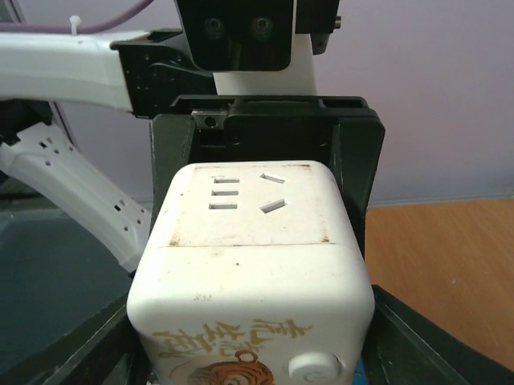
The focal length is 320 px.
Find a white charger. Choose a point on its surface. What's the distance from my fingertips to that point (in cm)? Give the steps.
Where the fingertips would meet: at (256, 301), depth ≈ 9.5 cm
White charger: at (252, 293), depth ≈ 6.8 cm
Ahead = object depth − fingertip depth = 6.8 − 9.5 = -2.7 cm
Right of the fingertips ≈ -0.1 cm
Down from the fingertips ≈ -1.1 cm
Total distance = √(ahead² + right² + down²) = √((-2.7)² + (-0.1)² + (-1.1)²) = 2.9 cm
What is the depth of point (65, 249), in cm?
61.1
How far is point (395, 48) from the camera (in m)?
0.56
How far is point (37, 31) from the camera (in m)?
0.28
